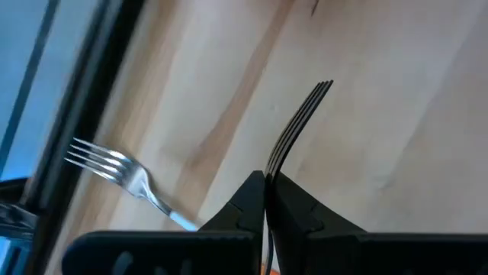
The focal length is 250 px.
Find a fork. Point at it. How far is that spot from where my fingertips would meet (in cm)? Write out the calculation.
Where the fingertips would meet: at (268, 182), depth ≈ 11.0 cm
Fork: at (105, 161), depth ≈ 16.6 cm
Forward = object depth - fingertip depth = 16.6 - 11.0 = 5.6 cm
Right of the fingertips ≈ -10.5 cm
Down from the fingertips ≈ -0.4 cm
Distance = √(forward² + right² + down²) = √(5.6² + (-10.5)² + (-0.4)²) = 11.9 cm
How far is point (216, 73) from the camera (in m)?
0.15
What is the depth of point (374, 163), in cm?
12.7
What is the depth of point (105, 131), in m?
0.17
